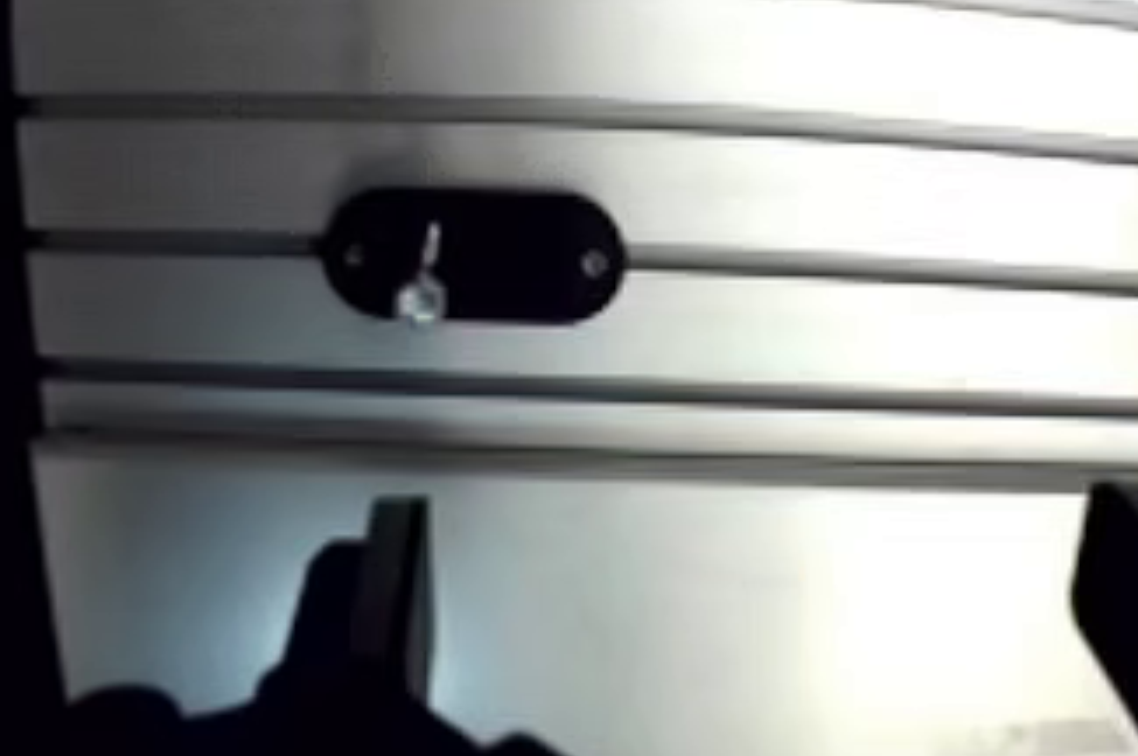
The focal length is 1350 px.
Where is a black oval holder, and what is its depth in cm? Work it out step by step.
Position in the image: (477, 260)
Endpoints: (316, 249), (624, 260)
Size in pixels = √((624 - 316)² + (260 - 249)²) = 308 px
Real size ≈ 10.6 cm
Distance = focal length · real size / size in pixels = 1350 · 10.6 / 308 = 46.5 cm
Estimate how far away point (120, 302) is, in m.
0.479
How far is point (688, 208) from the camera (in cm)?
46.3
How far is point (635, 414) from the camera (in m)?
0.490
